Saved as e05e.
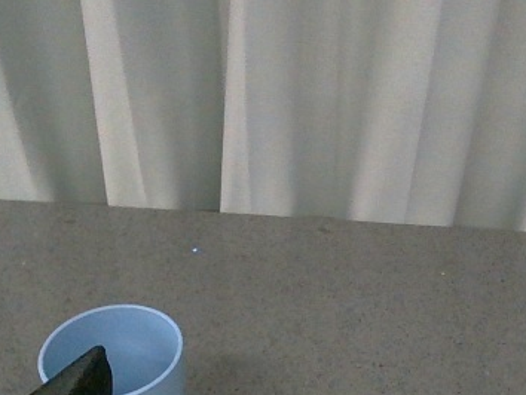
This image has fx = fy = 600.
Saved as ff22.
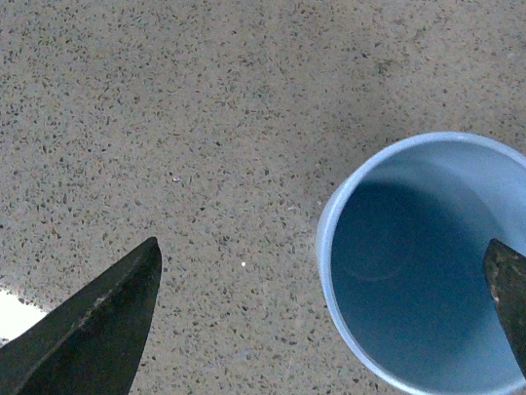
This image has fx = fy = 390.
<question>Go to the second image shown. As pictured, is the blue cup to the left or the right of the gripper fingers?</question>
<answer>right</answer>
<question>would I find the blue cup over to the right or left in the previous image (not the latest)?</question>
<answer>left</answer>
